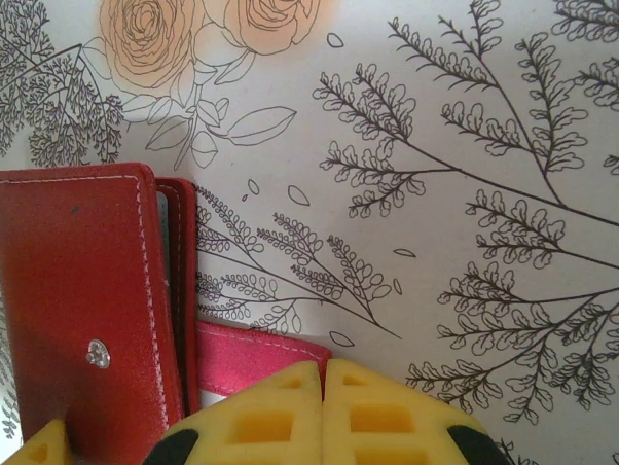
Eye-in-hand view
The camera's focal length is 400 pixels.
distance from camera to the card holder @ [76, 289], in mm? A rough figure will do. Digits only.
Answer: 116
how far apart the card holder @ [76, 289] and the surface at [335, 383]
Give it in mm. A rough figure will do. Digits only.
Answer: 82
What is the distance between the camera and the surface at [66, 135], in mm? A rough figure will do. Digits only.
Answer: 134
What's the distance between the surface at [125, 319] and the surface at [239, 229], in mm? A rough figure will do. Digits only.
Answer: 39
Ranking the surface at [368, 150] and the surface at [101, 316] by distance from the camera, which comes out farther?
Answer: surface at [101, 316]
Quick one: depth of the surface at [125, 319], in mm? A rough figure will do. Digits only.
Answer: 109
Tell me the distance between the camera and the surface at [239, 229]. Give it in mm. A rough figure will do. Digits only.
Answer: 109
